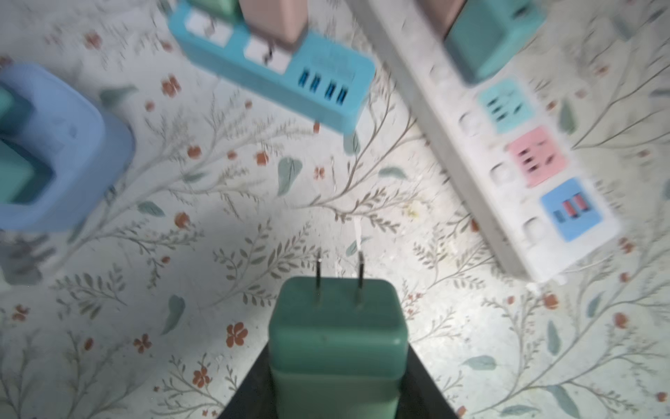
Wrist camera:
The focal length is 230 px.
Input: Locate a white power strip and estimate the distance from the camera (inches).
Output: <453, 126>, 6.9 inches
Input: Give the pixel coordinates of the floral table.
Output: <217, 224>
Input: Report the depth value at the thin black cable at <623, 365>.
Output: No thin black cable in view, so I can't say.
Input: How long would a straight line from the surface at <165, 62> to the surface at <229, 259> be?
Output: Close to 6.8 inches.
